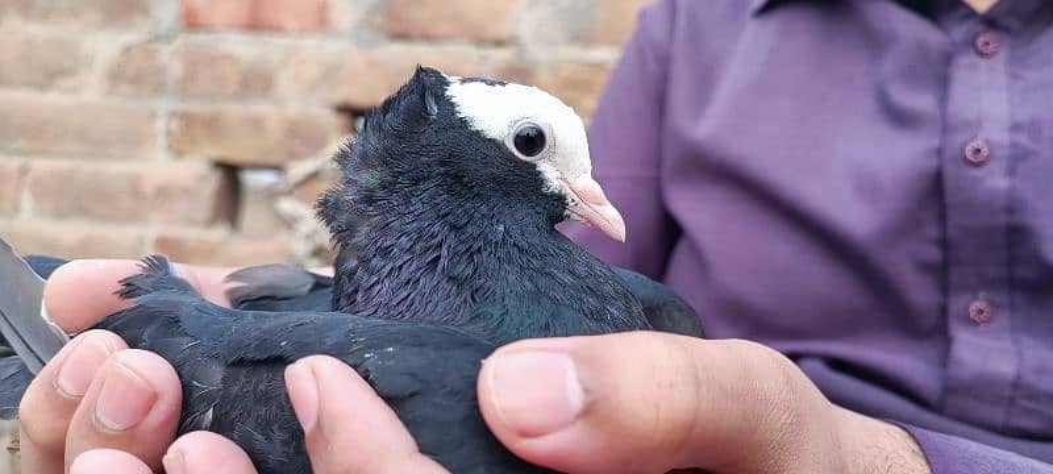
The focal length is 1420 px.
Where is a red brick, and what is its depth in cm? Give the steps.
Position in the image: (132, 192)
Opposite edges: (26, 187), (232, 195)
Size in pixels = sqrt((232 - 26)^2 + (195 - 187)^2) = 206 px
Actual size ≈ 22.0 cm
Depth = focal length * actual size / size in pixels = 1420 * 22.0 / 206 = 151.7 cm
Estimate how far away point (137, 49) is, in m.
1.52
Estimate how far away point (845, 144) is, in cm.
117.4
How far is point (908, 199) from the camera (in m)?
1.13
